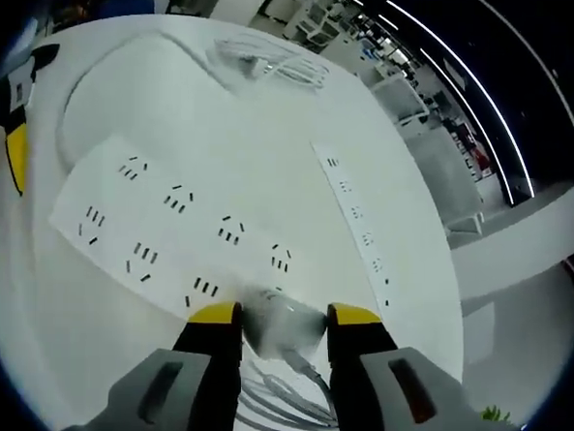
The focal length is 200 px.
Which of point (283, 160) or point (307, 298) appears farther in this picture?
point (283, 160)

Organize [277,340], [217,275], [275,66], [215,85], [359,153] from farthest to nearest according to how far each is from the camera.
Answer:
1. [359,153]
2. [275,66]
3. [215,85]
4. [217,275]
5. [277,340]

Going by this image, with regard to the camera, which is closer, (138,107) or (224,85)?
(138,107)

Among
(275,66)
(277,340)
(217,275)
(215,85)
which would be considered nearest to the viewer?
(277,340)

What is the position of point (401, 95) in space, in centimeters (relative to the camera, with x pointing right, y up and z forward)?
(84.3, 89.2, 114.7)

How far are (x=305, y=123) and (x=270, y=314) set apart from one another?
0.986 feet

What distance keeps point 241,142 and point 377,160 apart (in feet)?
1.116

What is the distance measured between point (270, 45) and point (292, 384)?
19.85 inches

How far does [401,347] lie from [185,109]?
1.559 ft

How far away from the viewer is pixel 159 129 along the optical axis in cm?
16.5

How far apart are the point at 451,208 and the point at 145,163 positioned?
100.6 centimetres

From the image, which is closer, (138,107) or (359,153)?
(138,107)

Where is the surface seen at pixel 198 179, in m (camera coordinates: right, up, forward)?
(-0.081, 0.033, 0.173)

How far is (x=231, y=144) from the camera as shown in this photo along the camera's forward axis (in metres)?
0.211

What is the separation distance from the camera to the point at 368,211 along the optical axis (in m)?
0.322

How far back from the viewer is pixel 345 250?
0.837 ft

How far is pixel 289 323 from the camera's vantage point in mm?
94

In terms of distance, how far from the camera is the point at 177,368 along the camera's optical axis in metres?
0.050

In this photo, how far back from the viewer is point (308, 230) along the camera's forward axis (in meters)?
0.230

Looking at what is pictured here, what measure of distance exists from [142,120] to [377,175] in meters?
0.420

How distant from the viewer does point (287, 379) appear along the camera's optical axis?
148 mm

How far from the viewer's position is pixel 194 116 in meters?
0.195

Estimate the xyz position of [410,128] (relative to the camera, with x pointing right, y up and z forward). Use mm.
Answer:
(1146, 812, 1518)
